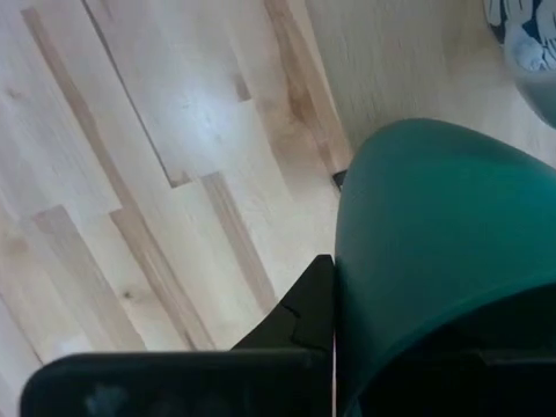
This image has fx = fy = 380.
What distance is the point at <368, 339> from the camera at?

0.064m

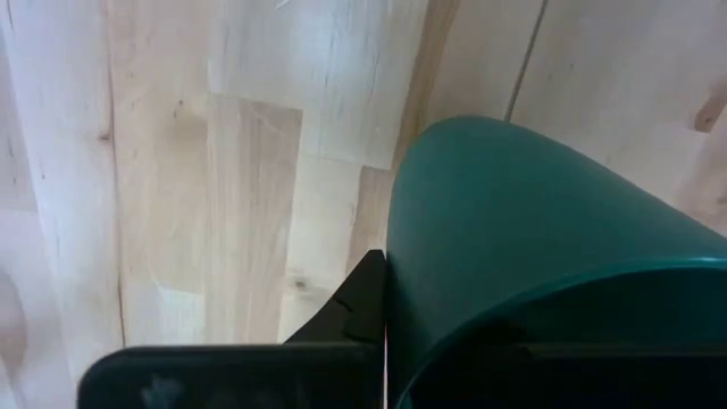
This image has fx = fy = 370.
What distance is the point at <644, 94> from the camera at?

0.153m

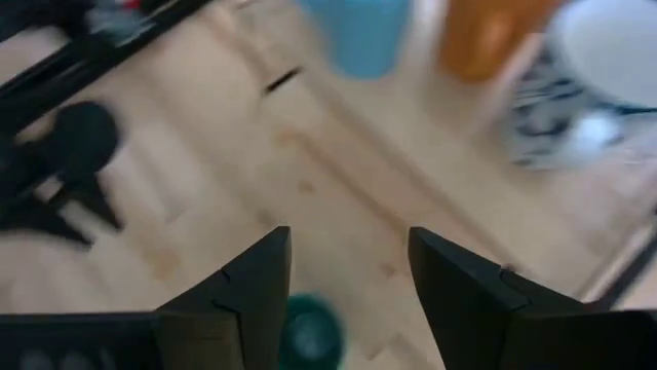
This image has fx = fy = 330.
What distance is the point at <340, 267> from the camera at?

0.392m

